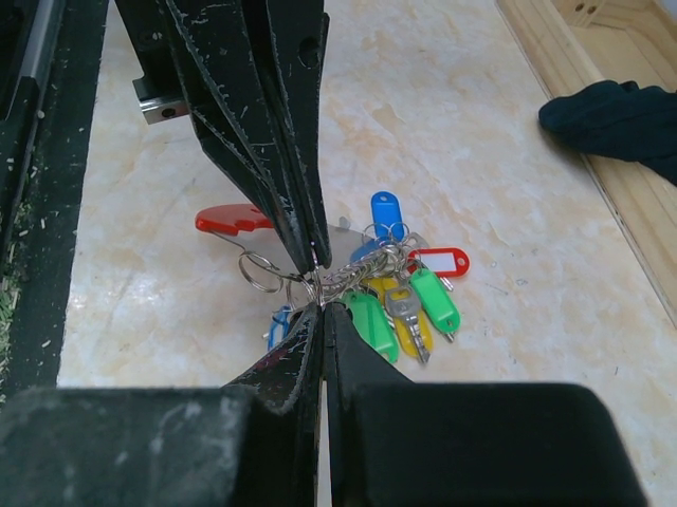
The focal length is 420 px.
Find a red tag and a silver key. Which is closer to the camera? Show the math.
Red tag: pixel (450, 263), depth ≈ 30.7 cm
Silver key: pixel (405, 308), depth ≈ 27.5 cm
Compare the depths: 27.5 < 30.7
Closer: silver key
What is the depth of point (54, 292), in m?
0.248
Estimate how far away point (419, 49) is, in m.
0.461
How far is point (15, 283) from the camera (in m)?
0.245
